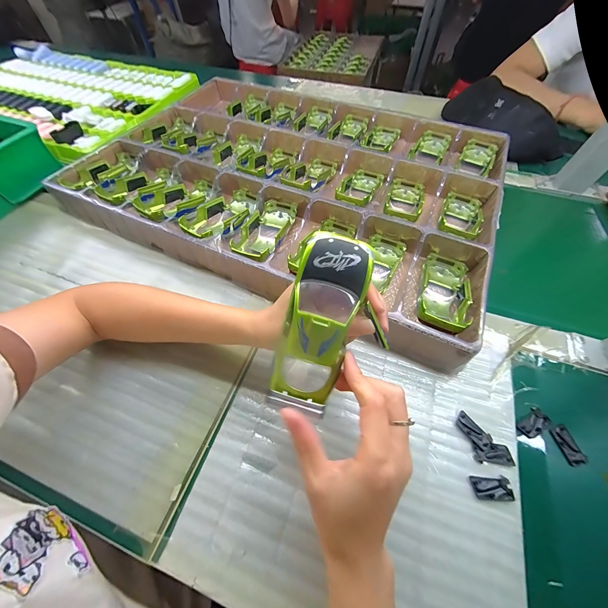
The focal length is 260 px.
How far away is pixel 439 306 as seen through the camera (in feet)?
1.046

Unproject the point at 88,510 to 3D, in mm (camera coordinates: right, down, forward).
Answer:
(-192, 184, 228)

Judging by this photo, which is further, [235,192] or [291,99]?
[291,99]

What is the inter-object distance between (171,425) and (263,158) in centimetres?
45.2

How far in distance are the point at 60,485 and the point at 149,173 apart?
0.480m

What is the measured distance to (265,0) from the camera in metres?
1.378

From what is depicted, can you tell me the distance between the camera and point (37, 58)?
0.755 m

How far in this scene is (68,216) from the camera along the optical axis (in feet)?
1.403

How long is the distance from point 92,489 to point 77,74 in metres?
1.017

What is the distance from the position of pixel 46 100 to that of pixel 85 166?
397mm

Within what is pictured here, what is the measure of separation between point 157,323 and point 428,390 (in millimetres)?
286

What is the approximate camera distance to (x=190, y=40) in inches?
70.96

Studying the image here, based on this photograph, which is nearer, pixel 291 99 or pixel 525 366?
pixel 525 366

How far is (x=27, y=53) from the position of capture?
0.746 m

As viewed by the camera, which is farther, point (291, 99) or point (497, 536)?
point (291, 99)

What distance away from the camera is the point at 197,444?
25.3cm

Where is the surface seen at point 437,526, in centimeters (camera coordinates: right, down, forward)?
(11.2, 18.7, 21.6)

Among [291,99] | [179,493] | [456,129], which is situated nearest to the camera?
[179,493]

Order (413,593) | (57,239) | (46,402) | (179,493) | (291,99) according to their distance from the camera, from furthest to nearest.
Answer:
(291,99), (57,239), (46,402), (179,493), (413,593)

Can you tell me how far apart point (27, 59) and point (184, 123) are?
2.175 feet

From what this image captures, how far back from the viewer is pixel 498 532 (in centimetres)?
21.2

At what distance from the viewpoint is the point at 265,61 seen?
62.11 inches

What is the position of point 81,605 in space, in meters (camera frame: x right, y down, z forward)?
(-0.154, 0.208, 0.177)
